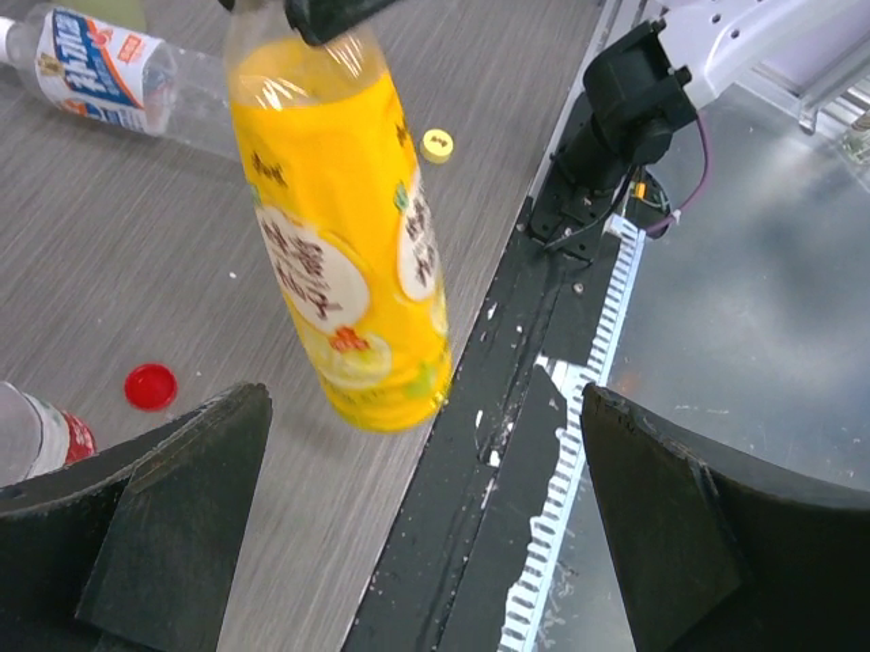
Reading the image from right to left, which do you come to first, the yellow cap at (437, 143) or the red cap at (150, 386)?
the yellow cap
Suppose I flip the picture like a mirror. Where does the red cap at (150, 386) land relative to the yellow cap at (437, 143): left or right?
right
